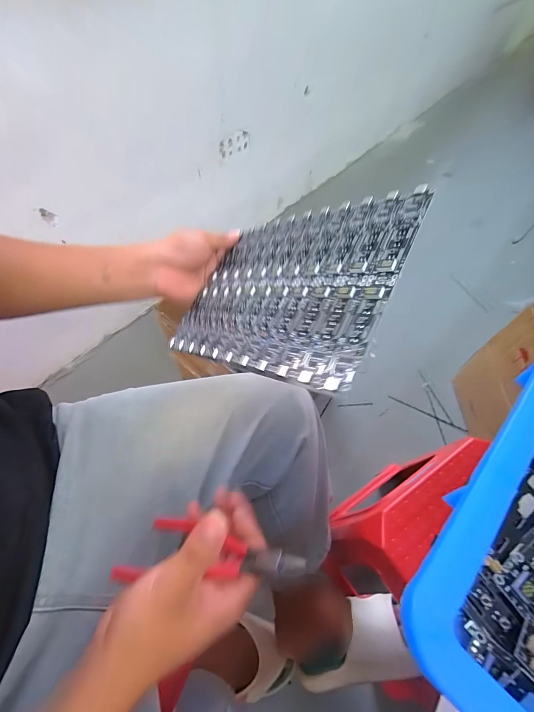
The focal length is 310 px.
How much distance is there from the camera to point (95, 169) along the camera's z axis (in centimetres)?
115.6

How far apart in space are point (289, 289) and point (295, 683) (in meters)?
0.875

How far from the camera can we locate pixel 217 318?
345 millimetres

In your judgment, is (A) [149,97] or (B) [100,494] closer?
(B) [100,494]

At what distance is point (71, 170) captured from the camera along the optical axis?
1160 millimetres

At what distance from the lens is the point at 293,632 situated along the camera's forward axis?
0.570 m

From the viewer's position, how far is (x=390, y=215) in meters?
0.261

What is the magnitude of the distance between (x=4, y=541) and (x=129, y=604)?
113mm

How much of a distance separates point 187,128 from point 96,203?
52.2 centimetres

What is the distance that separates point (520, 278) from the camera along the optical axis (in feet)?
5.446

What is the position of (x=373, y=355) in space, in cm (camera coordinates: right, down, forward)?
(40.6, -0.3, 119.6)

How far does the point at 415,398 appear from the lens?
1.094 metres

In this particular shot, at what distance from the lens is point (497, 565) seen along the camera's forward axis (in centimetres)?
17.6

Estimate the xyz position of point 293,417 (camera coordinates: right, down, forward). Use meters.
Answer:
(0.037, 0.087, 0.439)

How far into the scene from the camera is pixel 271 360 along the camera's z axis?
25.8cm

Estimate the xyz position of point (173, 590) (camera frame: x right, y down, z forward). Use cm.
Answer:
(-6.3, 15.7, 21.0)

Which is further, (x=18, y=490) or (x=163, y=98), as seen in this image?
(x=163, y=98)

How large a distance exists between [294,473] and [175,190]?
1.149 metres

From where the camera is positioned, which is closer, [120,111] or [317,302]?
[317,302]

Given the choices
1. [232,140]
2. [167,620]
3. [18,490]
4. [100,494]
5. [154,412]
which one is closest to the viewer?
[167,620]

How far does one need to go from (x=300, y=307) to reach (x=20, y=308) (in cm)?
31.9

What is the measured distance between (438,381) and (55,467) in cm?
112.6

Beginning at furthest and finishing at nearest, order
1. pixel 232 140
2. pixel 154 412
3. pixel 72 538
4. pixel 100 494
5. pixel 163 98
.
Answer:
1. pixel 232 140
2. pixel 163 98
3. pixel 154 412
4. pixel 100 494
5. pixel 72 538
